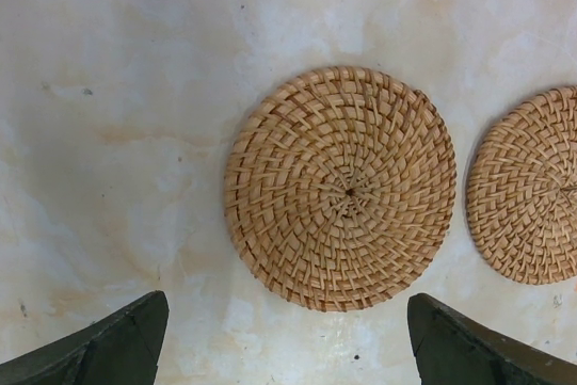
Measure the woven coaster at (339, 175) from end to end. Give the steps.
True size ≈ 10.6 cm
Edges: (340, 67), (340, 309)
Size in the image = 309 - 67 = 242 px
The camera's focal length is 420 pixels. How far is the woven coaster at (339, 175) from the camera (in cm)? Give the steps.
Distance = focal length · true size / size in the image = 420 · 10.6 / 242 = 18.4 cm
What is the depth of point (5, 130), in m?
0.154
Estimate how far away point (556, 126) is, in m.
0.195
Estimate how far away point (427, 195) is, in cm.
19.1
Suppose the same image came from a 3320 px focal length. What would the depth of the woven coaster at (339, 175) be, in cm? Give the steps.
Distance = focal length · true size / size in the image = 3320 · 10.6 / 242 = 145.4 cm
